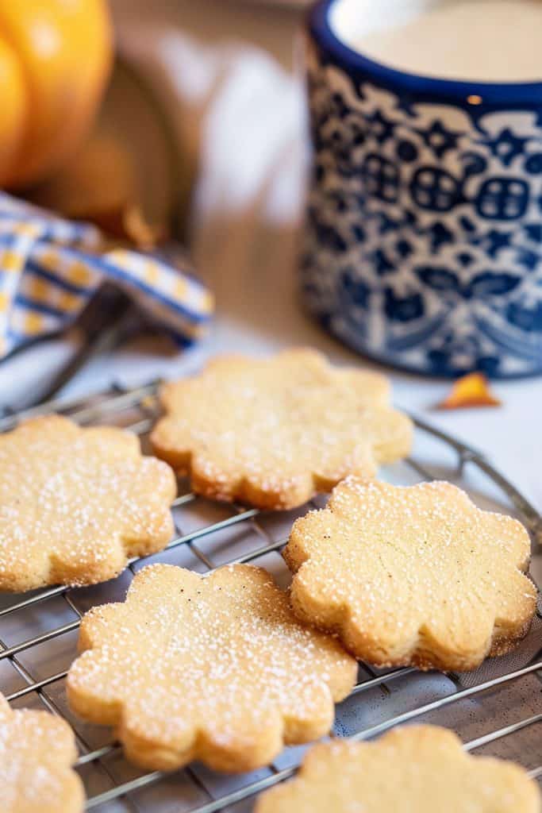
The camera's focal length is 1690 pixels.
The camera is separated from the shortbread cookie at pixel 206,670 by 40 centimeters.
The camera is separated from the point at 322,591 by 41 centimeters.
The camera is separated from the point at 339,55 by 48 centimeters.
The camera is separated from the point at 128,512 by 45 centimeters.
The camera is separated from the point at 370,586 by 42 centimeters.
Measured point to point, the shortbread cookie at pixel 206,670 and the point at 339,55 are 19 centimeters apart.
